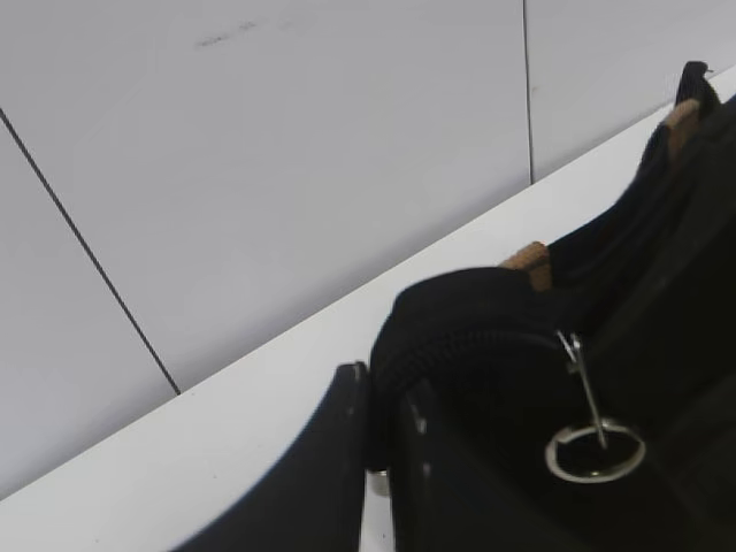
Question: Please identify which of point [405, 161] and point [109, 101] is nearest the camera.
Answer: point [109, 101]

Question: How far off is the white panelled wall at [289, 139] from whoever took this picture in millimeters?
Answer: 420 mm

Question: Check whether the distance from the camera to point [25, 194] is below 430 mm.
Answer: yes

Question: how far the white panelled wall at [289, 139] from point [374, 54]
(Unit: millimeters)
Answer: 92 mm

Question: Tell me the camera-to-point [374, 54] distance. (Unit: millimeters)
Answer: 431 mm

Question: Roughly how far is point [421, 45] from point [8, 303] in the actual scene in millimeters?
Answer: 345 mm

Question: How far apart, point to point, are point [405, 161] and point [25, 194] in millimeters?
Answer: 285 mm

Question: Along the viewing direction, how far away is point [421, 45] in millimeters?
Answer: 452 mm

